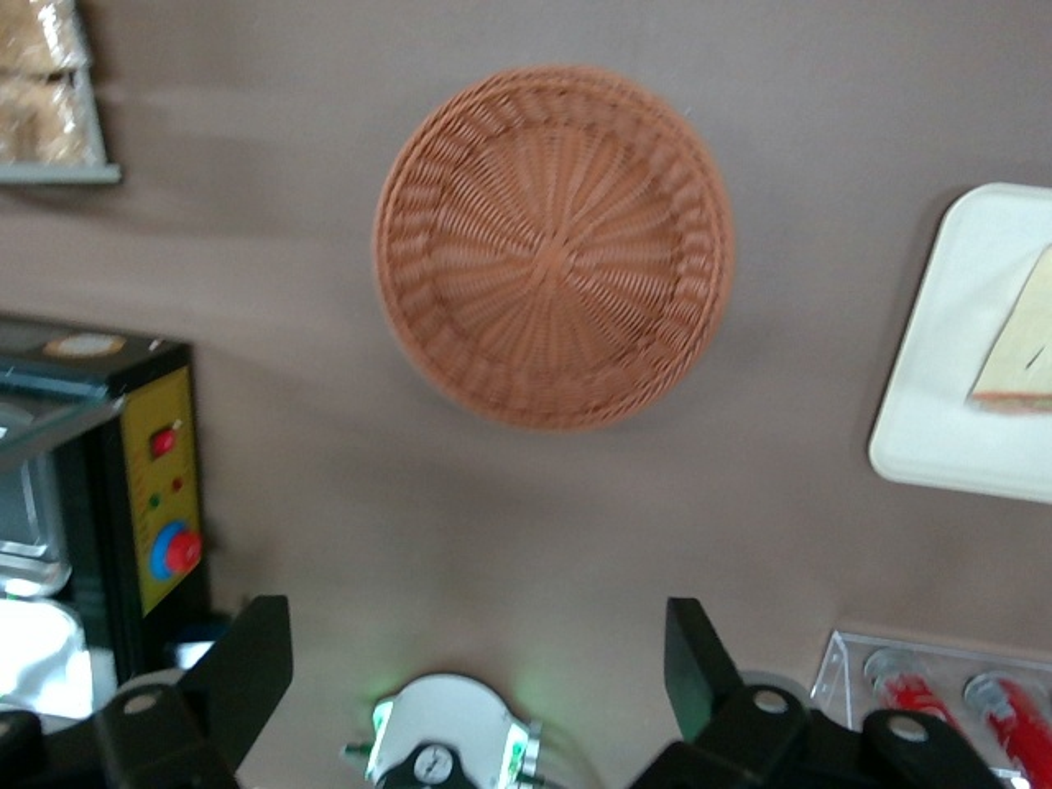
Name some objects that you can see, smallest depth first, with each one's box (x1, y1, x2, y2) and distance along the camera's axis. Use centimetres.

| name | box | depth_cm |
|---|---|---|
| clear plastic food package | [0, 76, 100, 166] | 54.0 |
| brown wicker basket | [375, 66, 733, 431] | 55.5 |
| black and yellow machine | [0, 316, 212, 718] | 57.6 |
| white tray | [870, 184, 1052, 503] | 58.4 |
| clear plastic container | [0, 401, 71, 598] | 59.9 |
| red tube | [965, 672, 1052, 789] | 61.9 |
| red tube | [863, 648, 960, 730] | 66.0 |
| clear plastic container | [810, 630, 1052, 789] | 66.7 |

